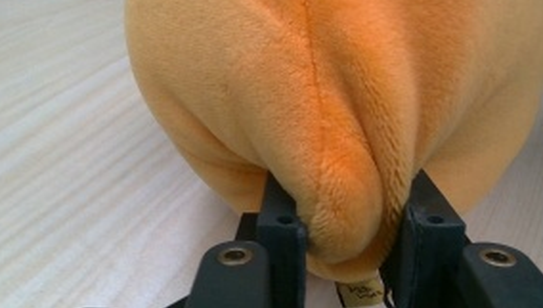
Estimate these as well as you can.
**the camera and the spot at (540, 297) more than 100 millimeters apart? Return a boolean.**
False

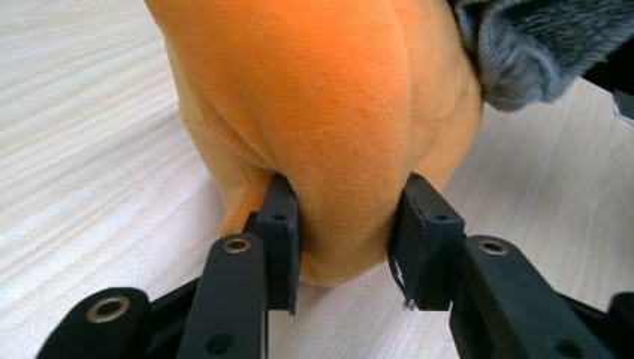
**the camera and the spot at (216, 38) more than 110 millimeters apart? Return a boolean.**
False

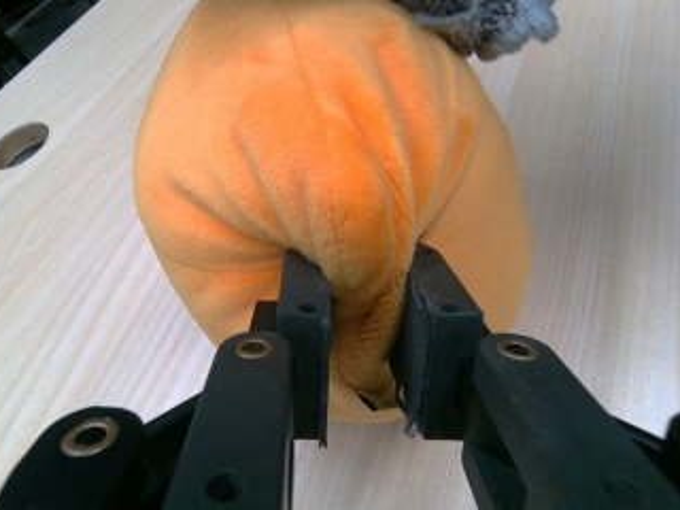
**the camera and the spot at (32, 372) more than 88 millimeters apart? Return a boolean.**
True

